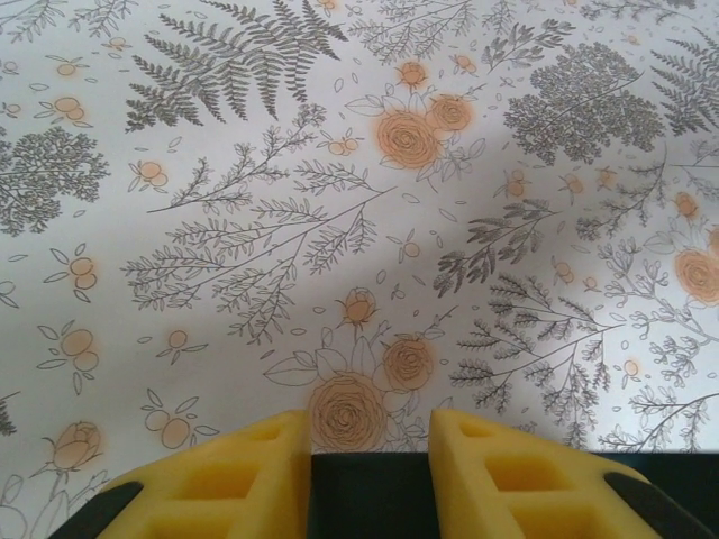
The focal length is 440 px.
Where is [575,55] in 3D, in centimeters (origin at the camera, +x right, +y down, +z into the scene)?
(17.1, -17.3, 35.0)

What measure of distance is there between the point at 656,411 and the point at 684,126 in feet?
0.78

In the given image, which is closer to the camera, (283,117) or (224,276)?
(224,276)

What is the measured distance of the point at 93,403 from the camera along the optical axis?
0.625 ft

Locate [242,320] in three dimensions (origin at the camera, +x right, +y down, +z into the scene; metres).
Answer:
(-0.060, 0.025, 0.217)

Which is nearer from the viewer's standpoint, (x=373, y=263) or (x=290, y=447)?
(x=290, y=447)

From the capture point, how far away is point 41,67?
0.24 meters

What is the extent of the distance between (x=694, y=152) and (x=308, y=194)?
0.31m

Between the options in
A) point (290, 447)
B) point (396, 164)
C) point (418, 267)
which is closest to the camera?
point (290, 447)

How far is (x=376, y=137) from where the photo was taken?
27.6 centimetres

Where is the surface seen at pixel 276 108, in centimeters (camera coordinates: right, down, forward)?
(-5.3, -9.9, 26.7)

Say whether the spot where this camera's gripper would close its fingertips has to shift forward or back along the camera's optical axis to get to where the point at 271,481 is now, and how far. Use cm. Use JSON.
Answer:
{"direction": "back", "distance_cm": 3.0}

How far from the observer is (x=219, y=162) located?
0.24m

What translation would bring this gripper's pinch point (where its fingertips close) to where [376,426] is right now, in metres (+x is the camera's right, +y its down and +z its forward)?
(0.005, 0.042, 0.120)

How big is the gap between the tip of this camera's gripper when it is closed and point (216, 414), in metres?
0.13

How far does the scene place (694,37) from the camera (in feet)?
1.30

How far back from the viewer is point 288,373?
0.700ft

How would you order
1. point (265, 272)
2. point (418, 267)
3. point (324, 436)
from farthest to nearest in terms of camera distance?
point (418, 267), point (265, 272), point (324, 436)

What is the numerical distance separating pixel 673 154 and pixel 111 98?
15.41 inches

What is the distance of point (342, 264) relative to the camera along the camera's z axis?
0.787 ft

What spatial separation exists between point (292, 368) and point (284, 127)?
5.66 inches

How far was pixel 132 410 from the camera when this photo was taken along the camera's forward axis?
193 millimetres

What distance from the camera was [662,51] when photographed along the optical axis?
1.242 feet

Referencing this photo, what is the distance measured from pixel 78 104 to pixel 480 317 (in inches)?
9.94

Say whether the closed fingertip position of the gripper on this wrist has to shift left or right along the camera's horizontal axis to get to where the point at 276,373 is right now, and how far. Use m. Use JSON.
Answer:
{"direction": "left", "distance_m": 0.044}

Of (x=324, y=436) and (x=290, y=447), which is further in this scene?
(x=324, y=436)

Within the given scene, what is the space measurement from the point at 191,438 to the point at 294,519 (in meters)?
0.14
